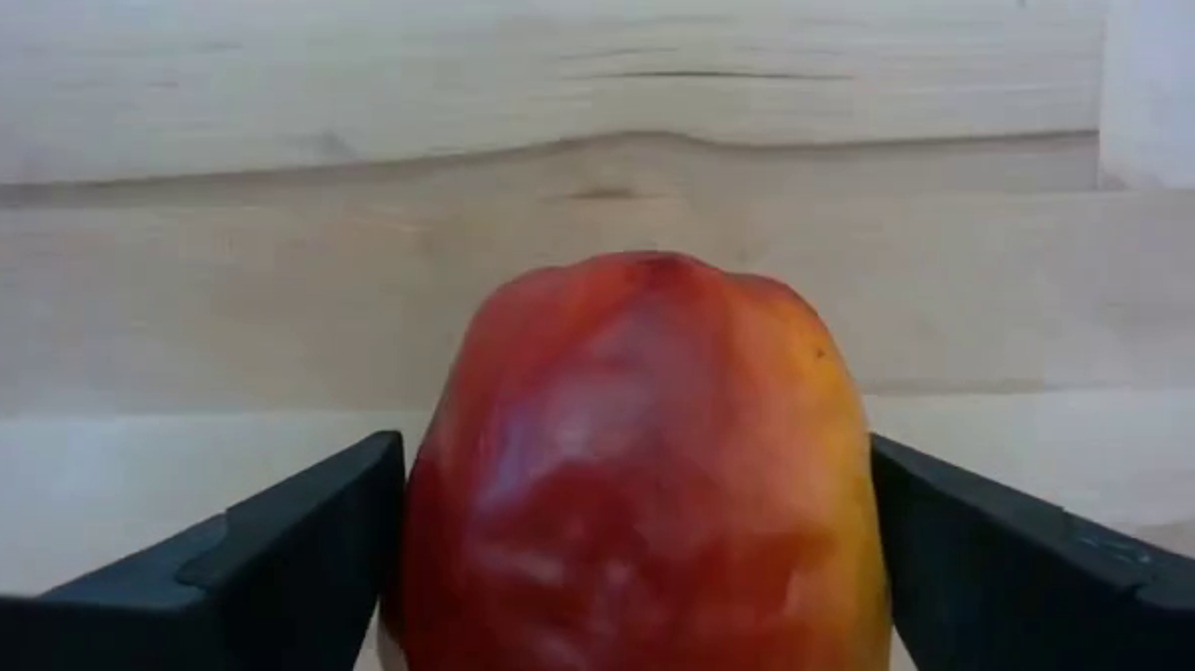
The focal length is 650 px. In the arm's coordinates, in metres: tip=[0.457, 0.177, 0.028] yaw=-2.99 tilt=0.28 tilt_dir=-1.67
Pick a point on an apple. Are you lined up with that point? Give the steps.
Apple: at (640, 519)
Where the gripper would land: (624, 458)
Error right in the image ≈ -0.004 m
Error up in the image ≈ 0.001 m
Image right, in the arm's axes = (cos(yaw), sin(yaw)) = (cos(-2.99), sin(-2.99)) = (-0.989, -0.151)
Image up, in the arm's axes = (-sin(yaw), cos(yaw)) = (0.151, -0.989)
Move = error right × image right + error up × image up = -0.004 × (-0.989, -0.151) + 0.001 × (0.151, -0.989) = (0.004, 0.000) m
Goal = tip + move = (0.457, 0.177) + (0.004, 0.000) = (0.461, 0.177) m
Distance to move = √(0.004² + 0.000²) = 0.004 m
Lined up (within 0.02 m)? 0.004 < 0.02, so yes
